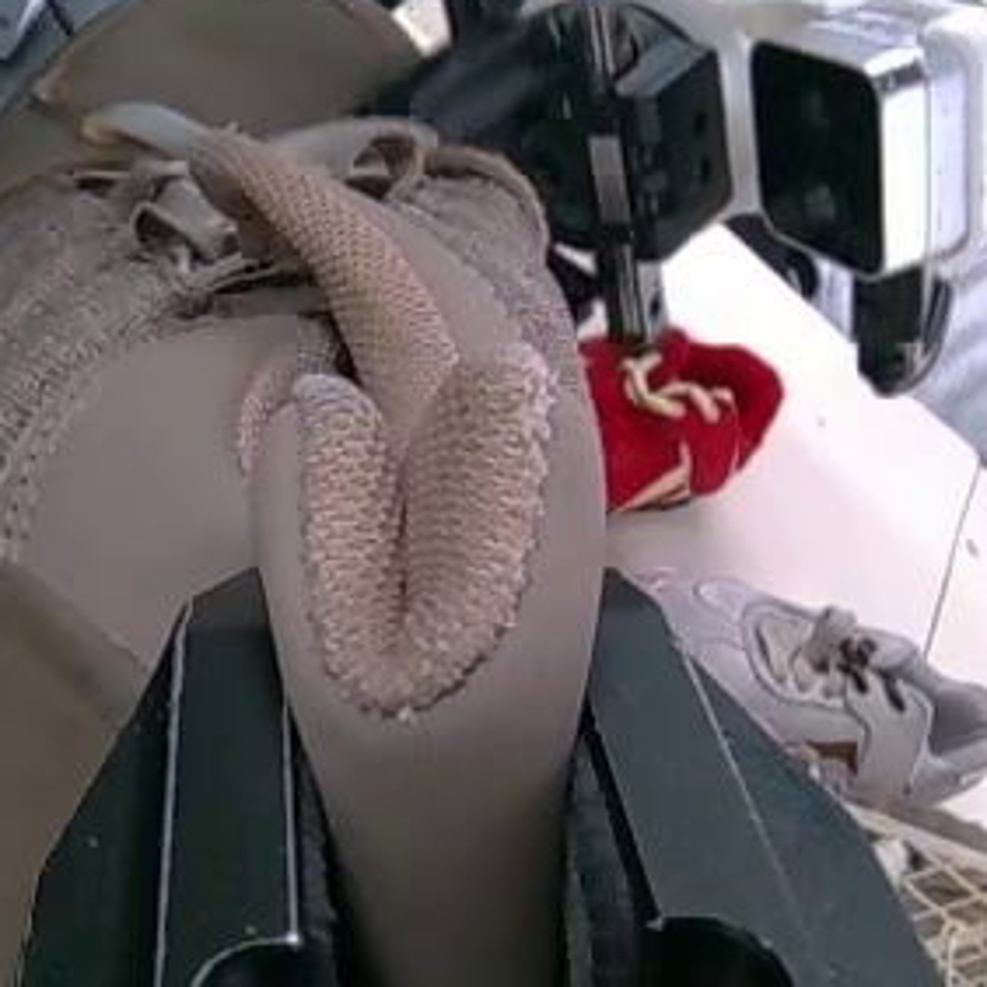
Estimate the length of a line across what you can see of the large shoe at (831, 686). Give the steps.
Actual size: about 14.3 cm
Edges: (656, 577), (980, 780)
Size in the image = sqrt((980 - 656)^2 + (780 - 577)^2) = 382 px
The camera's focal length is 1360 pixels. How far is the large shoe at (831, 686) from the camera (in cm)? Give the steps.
Distance from the camera = focal length * actual size / size in the image = 1360 * 14.3 / 382 = 50.9 cm
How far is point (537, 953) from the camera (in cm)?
7.1
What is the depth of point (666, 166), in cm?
27.5
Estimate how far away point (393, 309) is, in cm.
9.4
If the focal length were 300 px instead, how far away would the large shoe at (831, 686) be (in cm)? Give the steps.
Distance from the camera = focal length * actual size / size in the image = 300 * 14.3 / 382 = 11.2 cm
